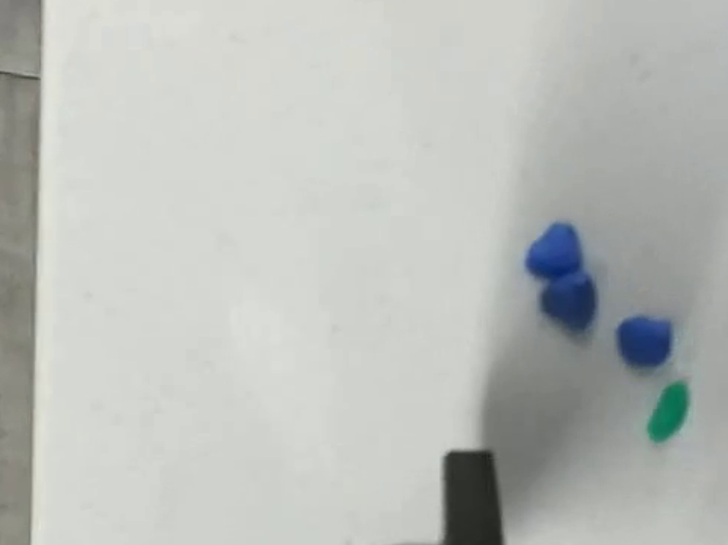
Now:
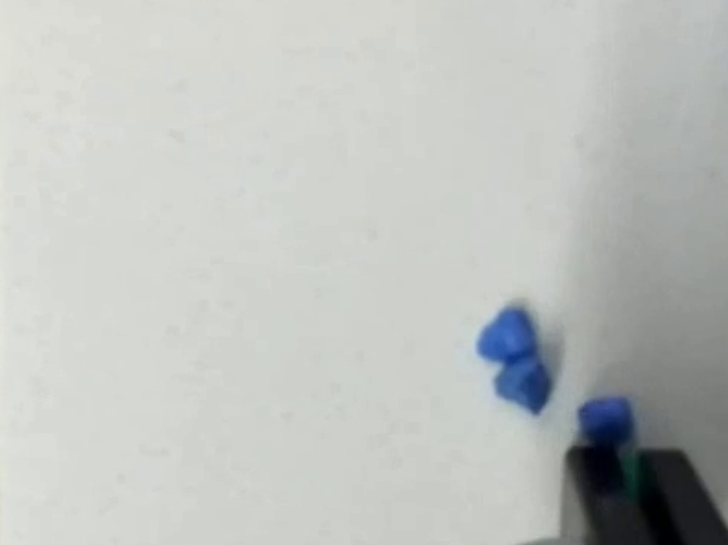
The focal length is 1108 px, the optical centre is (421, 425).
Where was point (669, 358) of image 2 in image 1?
[710, 278]
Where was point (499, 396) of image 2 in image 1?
[543, 312]
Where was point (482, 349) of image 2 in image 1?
[529, 265]
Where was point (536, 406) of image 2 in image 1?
[581, 324]
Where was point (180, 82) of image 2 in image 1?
out of view
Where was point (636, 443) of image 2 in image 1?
[673, 364]
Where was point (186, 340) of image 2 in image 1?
[236, 249]
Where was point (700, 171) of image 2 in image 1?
out of view
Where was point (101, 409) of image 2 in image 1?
[148, 318]
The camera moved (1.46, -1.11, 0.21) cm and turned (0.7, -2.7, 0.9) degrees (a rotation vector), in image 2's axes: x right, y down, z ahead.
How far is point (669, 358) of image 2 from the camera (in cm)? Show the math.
In image 1: (710, 278)
Lens distortion: small
Without the rotation = (710, 278) rotated by (-0.7, 2.7, -0.9) degrees = (764, 285)
Disparity in x = 764 - 669 = 95 px
Pixels from centre = 764 - 421 = 343 px
Depth = (focal length × move right - pixels from centre × move ahead) / disparity = (1108 × 1.46 - 343 × 0.21) / 95 = (1617.68 - 72.03) / 95 = 1545.65 / 95 = 16.3 cm
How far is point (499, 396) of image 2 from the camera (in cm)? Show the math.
In image 1: (543, 312)
Lens distortion: small
Without the rotation = (543, 312) rotated by (-0.7, 2.7, -0.9) degrees = (594, 323)
Disparity in x = 594 - 499 = 95 px
Pixels from centre = 594 - 421 = 173 px
Depth = (focal length × move right - pixels from centre × move ahead) / disparity = (1108 × 1.46 - 173 × 0.21) / 95 = (1617.68 - 36.33) / 95 = 1581.35 / 95 = 16.6 cm
